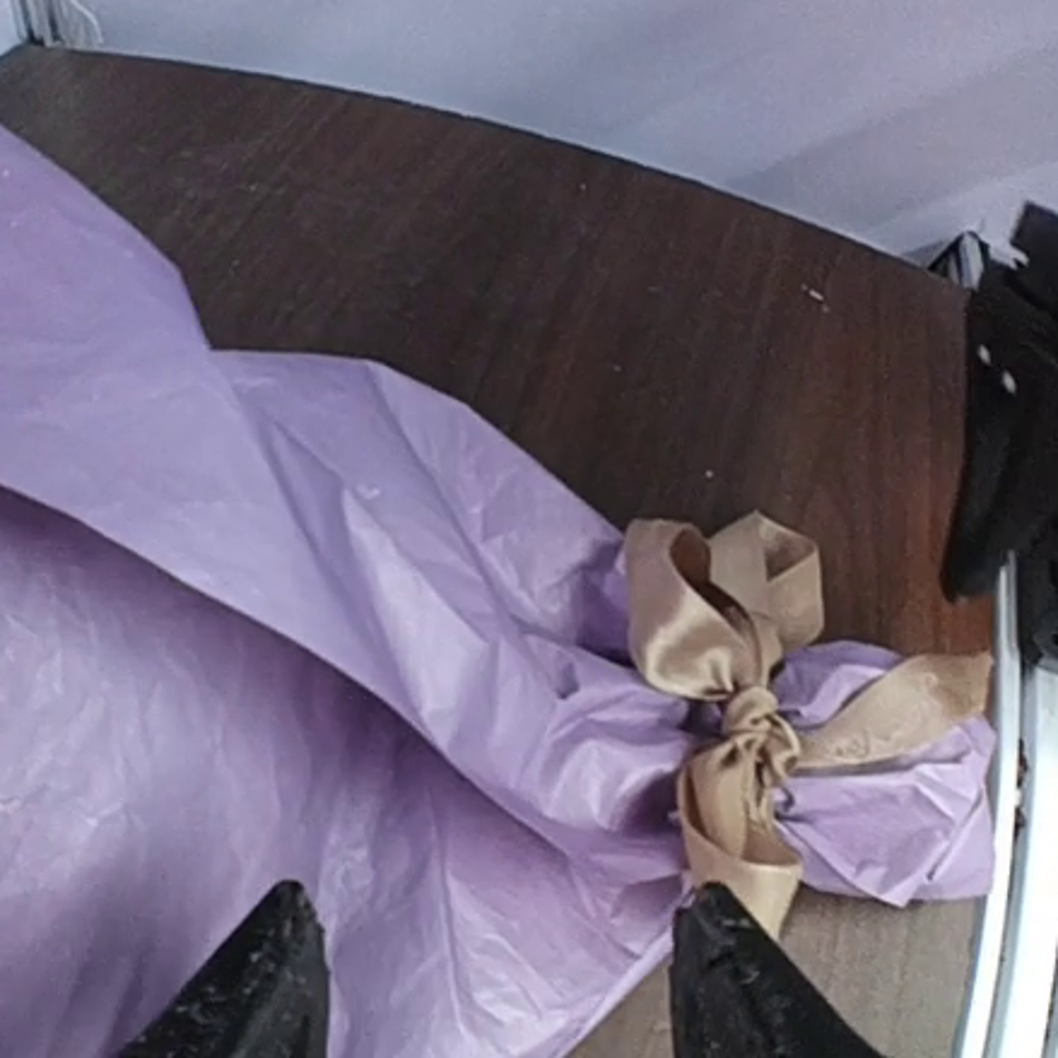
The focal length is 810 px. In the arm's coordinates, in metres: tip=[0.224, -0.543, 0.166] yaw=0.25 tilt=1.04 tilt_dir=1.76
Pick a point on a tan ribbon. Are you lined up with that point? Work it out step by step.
Tan ribbon: pixel (719, 630)
Where the gripper would land if it went straight down: (443, 970)
Offset right in the picture ≈ 0.065 m
Offset up in the picture ≈ 0.082 m
Picture right, in the arm's axes = (cos(yaw), sin(yaw)) = (cos(0.25), sin(0.25)) = (0.969, 0.247)
Picture up, in the arm's axes = (-sin(yaw), cos(yaw)) = (-0.247, 0.969)
Move = offset right * picture right + offset up * picture up = 0.065 * (0.969, 0.247) + 0.082 * (-0.247, 0.969) = (0.043, 0.096) m
New position = tip + move = (0.224, -0.543) + (0.043, 0.096) = (0.267, -0.447) m
Distance to move = sqrt(0.043^2 + 0.096^2) = 0.105 m
Lined up (within 0.02 m)? 0.105 >= 0.02, so no
